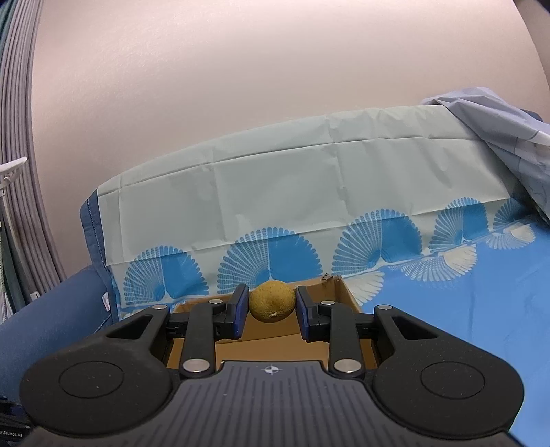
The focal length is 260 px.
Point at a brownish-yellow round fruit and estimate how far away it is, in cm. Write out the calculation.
Location: (272, 301)
Edges: (271, 280), (271, 322)
Size in the image = 322 - 280 = 42 px
True size ≈ 2.3 cm
Depth = focal length · true size / size in the image = 260 · 2.3 / 42 = 14.2 cm
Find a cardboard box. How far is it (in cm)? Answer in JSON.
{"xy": [264, 342], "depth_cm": 43.1}
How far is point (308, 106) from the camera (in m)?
0.76
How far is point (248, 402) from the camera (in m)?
0.04
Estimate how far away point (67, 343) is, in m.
0.42
